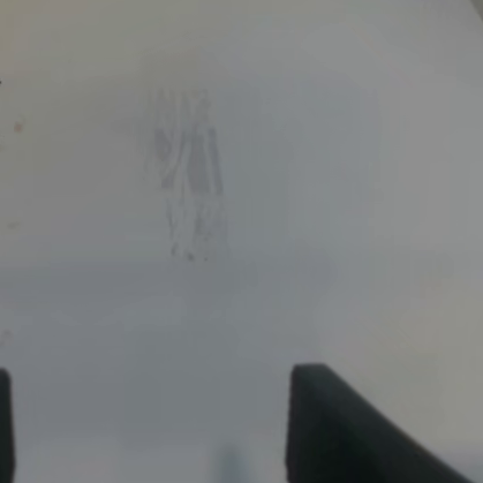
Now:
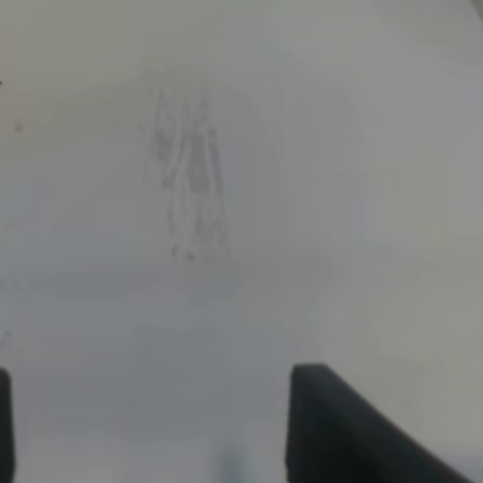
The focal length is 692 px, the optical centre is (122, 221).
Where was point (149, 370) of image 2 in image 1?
[148, 370]
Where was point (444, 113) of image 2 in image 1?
[444, 113]
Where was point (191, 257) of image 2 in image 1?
[191, 257]
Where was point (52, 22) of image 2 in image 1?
[52, 22]
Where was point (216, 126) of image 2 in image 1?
[216, 126]
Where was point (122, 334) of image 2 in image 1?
[122, 335]
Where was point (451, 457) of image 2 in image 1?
[451, 457]
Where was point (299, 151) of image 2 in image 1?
[299, 151]
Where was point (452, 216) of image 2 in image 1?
[452, 216]
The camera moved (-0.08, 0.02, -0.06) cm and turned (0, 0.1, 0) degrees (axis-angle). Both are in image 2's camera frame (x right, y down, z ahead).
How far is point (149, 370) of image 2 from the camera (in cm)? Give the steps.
In image 1: (148, 370)
Lens distortion: small
Without the rotation = (148, 370) rotated by (0, -0.1, 0) degrees = (147, 370)
Shift in x = 147 - 149 = -2 px, too small to triangulate
Depth: about 39.1 cm
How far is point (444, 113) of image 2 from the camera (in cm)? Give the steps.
In image 1: (444, 113)
Lens distortion: small
Without the rotation = (444, 113) rotated by (0, -0.1, 0) degrees = (443, 113)
Shift in x = 443 - 444 = -1 px, too small to triangulate
Depth: about 51.8 cm
